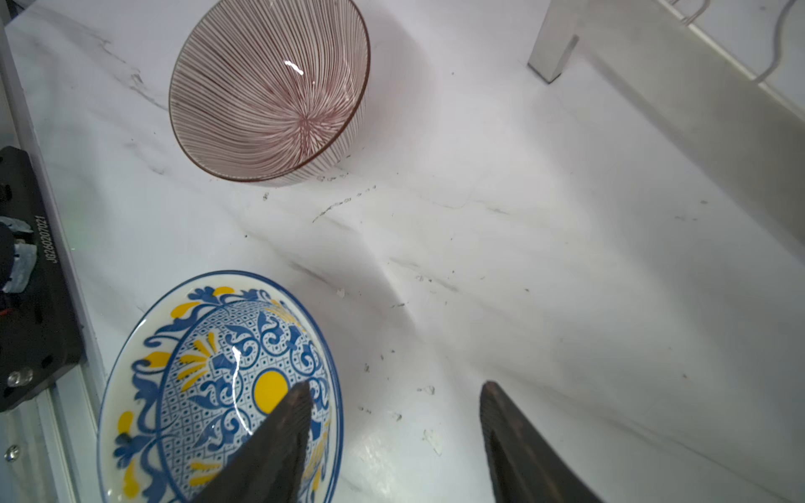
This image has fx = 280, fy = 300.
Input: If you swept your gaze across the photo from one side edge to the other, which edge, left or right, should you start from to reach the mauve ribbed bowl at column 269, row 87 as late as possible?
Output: right
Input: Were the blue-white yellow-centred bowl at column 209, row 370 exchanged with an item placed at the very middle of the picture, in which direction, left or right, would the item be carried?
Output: left
